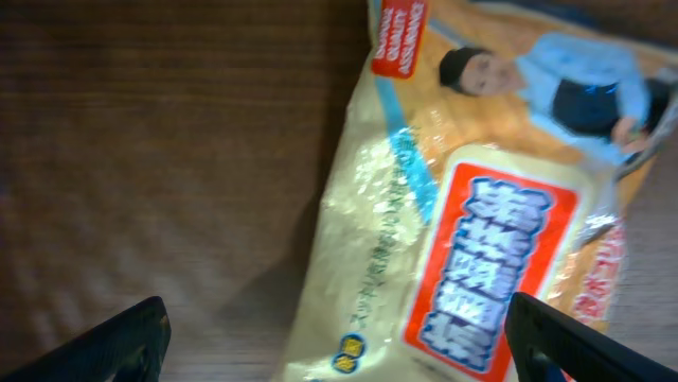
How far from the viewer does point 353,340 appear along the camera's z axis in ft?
0.50

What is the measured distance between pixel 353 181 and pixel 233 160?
2.38 inches

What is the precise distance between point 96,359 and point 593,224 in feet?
0.49

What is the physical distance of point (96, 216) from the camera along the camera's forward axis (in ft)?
0.59

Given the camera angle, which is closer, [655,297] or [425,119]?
[425,119]

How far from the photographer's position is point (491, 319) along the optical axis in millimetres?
140

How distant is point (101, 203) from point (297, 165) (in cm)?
10.6

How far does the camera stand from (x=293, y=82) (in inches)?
6.12

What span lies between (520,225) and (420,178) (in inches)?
1.62

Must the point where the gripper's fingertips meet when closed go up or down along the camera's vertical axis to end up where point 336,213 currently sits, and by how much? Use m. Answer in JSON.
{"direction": "up", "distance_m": 0.023}

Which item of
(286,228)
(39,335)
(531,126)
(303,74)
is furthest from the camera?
(39,335)

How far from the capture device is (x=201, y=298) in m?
0.19

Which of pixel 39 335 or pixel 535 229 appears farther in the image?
pixel 39 335

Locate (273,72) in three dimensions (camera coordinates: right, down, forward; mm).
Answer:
(-30, -54, 155)

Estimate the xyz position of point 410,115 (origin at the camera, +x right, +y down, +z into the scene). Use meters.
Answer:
(0.026, -0.029, 0.129)

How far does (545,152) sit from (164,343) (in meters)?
0.13

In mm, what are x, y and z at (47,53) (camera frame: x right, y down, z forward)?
(-135, -64, 157)

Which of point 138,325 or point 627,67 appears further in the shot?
point 627,67

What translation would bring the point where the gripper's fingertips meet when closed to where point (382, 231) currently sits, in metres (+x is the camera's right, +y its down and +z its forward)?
(0.020, -0.016, 0.059)

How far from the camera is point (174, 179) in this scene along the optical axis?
0.17 metres

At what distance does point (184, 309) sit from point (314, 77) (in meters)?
0.14

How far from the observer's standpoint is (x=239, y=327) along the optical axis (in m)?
0.20

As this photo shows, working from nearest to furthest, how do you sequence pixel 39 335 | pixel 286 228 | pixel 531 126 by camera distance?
pixel 531 126, pixel 286 228, pixel 39 335

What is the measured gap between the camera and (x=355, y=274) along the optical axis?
0.16 metres

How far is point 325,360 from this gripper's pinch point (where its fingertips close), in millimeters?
73

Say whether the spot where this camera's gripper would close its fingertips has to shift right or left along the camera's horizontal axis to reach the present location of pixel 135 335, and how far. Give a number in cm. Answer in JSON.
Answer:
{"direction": "left", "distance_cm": 4.7}

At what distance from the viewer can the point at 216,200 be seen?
0.17 m
